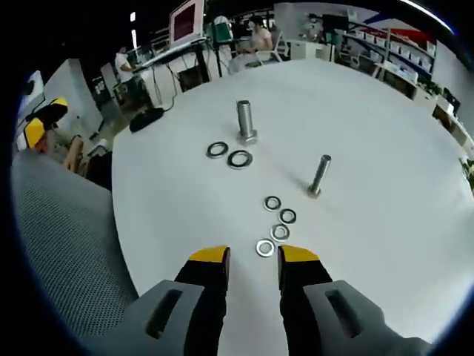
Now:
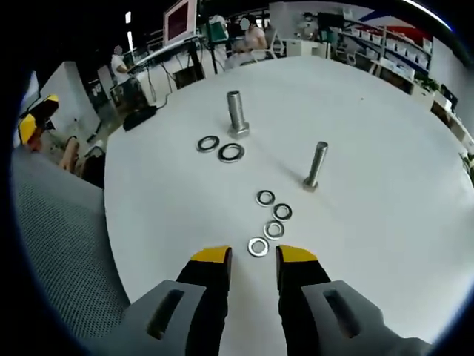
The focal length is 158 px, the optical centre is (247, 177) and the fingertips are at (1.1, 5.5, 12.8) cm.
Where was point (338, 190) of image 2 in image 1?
[339, 196]
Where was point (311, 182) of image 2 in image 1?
[315, 189]
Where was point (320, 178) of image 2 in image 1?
[323, 185]
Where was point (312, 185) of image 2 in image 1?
[316, 192]
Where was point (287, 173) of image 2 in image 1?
[293, 180]
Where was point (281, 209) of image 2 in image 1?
[286, 214]
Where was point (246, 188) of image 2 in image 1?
[254, 193]
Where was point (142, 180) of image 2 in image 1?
[151, 184]
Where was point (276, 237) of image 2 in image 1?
[282, 239]
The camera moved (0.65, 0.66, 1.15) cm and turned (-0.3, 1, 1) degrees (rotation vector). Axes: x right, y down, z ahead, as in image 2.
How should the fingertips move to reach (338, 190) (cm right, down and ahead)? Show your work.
In image 1: (339, 196)
Lens distortion: too large to triangulate
Depth ≈ 15.6 cm
Right of the camera ≈ 10.2 cm
Down from the camera ≈ 1.5 cm
Offset = (right, down, depth) - fingertips = (10.2, 1.5, 15.6) - (1.1, 5.5, 12.8) = (9.1, -4.0, 2.8) cm
Between the fingers? no
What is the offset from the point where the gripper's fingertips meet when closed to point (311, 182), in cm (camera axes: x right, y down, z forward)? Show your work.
In image 1: (315, 189)
Lens distortion: small
Without the rotation = (315, 189) rotated by (0.3, -1, -1) degrees = (312, 187)
Shift in y = 187 - 182 = 5 px, too small to triangulate
Depth ≈ 15.2 cm
Right of the camera ≈ 6.5 cm
Down from the camera ≈ 0.5 cm
Offset = (right, down, depth) - fingertips = (6.5, 0.5, 15.2) - (1.1, 5.5, 12.8) = (5.4, -5.0, 2.4) cm
Between the fingers? no
